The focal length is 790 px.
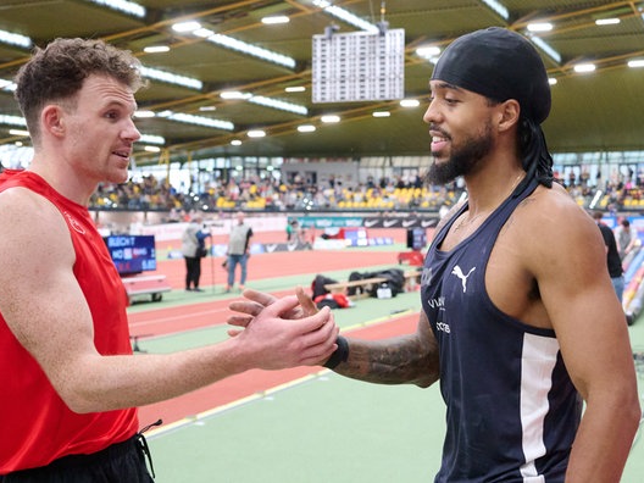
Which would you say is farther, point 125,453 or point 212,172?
point 212,172

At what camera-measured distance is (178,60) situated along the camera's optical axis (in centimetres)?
3186

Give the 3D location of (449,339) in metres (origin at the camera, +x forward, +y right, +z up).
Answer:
(2.40, 0.39, -0.30)

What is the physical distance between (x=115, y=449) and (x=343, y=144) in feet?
188

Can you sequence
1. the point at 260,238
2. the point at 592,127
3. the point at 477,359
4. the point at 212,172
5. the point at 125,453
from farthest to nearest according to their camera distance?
the point at 212,172 → the point at 592,127 → the point at 260,238 → the point at 125,453 → the point at 477,359

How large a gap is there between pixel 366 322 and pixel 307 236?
25.6 meters

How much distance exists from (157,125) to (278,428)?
42.2 m

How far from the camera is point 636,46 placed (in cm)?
3287

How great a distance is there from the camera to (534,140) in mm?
2470

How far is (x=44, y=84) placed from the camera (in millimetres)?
2473

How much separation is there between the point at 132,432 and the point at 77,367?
2.69 feet

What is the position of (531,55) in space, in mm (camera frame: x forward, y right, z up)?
(2384, 630, 561)

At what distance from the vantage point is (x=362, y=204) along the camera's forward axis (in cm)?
5309

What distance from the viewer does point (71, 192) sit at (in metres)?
2.61

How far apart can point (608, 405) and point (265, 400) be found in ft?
22.2

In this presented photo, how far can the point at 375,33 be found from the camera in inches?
807

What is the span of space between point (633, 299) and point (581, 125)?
122 feet

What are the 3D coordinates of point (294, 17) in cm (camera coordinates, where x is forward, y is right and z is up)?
(2581, -91, 736)

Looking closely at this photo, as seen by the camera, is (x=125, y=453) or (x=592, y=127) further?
(x=592, y=127)

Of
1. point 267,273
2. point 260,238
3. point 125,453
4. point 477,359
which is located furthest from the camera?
point 260,238

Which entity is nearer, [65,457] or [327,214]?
[65,457]

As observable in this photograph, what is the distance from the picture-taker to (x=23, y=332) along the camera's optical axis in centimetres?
214

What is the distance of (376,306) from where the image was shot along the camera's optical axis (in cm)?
1667
